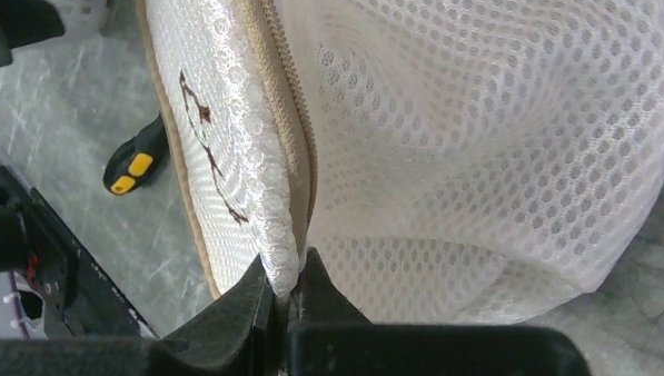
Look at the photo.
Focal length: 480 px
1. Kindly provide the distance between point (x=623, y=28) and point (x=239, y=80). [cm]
11.0 cm
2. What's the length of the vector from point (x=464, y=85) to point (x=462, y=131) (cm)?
1.4 cm
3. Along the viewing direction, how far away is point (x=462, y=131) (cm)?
14.9 cm
